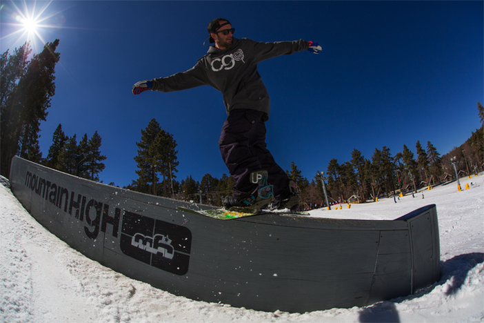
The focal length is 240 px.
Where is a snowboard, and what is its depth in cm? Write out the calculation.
Position in the image: (236, 214)
Endpoints: (178, 208), (307, 214)
Size in pixels = √((307 − 178)² + (214 − 208)²) = 129 px
Physical size ≈ 102.4 cm
Depth = focal length × physical size / size in pixels = 240 × 102.4 / 129 = 190.5 cm
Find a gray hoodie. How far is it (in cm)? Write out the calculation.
Position in the image: (232, 72)
Endpoints: (154, 90), (307, 47)
Size in pixels = √((307 − 154)² + (90 − 47)²) = 159 px
Physical size ≈ 161.4 cm
Depth = focal length × physical size / size in pixels = 240 × 161.4 / 159 = 243.6 cm
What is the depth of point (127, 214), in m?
2.091
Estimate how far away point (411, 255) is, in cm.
177.5
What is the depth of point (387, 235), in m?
1.733
